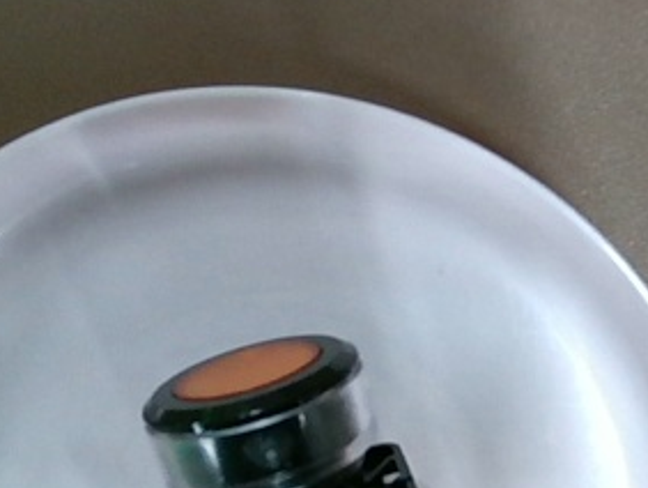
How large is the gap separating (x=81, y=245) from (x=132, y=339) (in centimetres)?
2.1

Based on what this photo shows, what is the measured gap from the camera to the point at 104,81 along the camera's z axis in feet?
0.597

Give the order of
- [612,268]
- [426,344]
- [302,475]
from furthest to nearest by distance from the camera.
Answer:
1. [426,344]
2. [612,268]
3. [302,475]

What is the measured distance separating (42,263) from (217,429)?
0.069m

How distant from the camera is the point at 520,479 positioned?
178 millimetres

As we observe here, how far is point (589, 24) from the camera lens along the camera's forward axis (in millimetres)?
170

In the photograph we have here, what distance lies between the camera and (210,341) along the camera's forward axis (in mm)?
182

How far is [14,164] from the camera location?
0.554ft

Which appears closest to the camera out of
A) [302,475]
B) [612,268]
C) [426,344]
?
[302,475]

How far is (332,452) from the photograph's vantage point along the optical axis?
0.135 meters

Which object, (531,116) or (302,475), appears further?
(531,116)

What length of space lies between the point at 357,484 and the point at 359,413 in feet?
0.040

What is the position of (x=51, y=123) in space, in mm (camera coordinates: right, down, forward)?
(-53, -23, 184)

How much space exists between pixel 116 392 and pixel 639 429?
107 millimetres

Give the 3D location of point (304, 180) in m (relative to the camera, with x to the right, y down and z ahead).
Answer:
(-0.003, -0.012, 0.175)

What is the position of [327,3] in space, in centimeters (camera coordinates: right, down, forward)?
(0.1, -4.5, 17.5)

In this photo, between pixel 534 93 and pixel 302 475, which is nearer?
pixel 302 475

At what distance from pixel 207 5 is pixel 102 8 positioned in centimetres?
2.1

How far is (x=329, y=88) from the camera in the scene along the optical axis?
177 mm

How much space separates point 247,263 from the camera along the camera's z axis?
179 mm

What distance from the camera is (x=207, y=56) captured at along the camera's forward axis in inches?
7.05

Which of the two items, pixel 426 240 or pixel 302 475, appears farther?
pixel 426 240

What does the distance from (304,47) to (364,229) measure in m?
0.037
